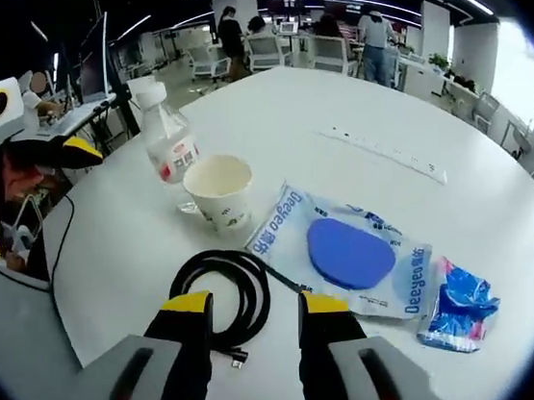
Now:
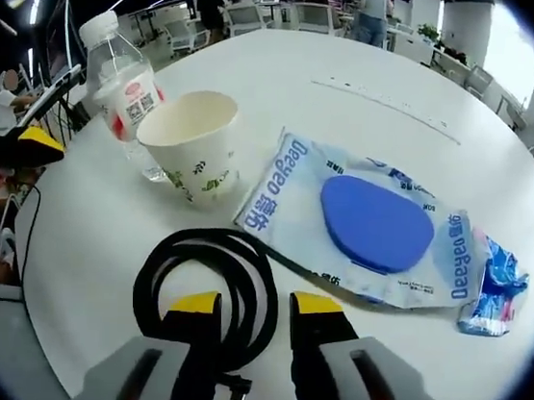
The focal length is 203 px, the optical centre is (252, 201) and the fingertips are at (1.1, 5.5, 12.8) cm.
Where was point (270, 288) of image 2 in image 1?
[266, 292]
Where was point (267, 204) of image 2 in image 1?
[268, 237]
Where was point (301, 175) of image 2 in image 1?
[295, 217]
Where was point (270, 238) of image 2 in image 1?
[269, 260]
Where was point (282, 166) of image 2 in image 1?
[281, 211]
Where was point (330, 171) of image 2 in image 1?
[317, 215]
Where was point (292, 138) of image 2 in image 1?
[291, 190]
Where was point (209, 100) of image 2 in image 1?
[232, 165]
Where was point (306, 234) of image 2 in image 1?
[294, 258]
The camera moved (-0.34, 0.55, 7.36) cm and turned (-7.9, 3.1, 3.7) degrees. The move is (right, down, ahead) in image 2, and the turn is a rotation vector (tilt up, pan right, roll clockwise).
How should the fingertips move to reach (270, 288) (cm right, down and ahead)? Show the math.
Same point in image 1: (266, 292)
Lens distortion: too large to triangulate
Depth ≈ 12.8 cm
Right of the camera ≈ 1.2 cm
Down from the camera ≈ 5.9 cm
Offset = (right, down, depth) - fingertips = (1.2, 5.9, 12.8) - (1.1, 5.5, 12.8) = (0.1, 0.4, 0.0) cm
Between the fingers? yes
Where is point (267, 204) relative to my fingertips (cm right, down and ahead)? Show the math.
Same point in image 1: (268, 237)
Lens distortion: small
Corrected for the turn = (268, 237) rotated by (7.9, -3.1, -3.7) degrees = (258, 208)
Parallax in x = 258 - 267 = -9 px, too small to triangulate
Depth ≈ 15.6 cm
Right of the camera = (x - centre x) * depth / focal length = (267 - 252) * 15.6 / 203 = 1.2 cm
Down from the camera = (y - centre y) * depth / focal length = (204 - 201) * 15.6 / 203 = 0.2 cm
Offset = (right, down, depth) - fingertips = (1.2, 0.2, 15.6) - (1.1, 5.5, 12.8) = (0.1, -5.3, 2.8) cm
Between the fingers? no
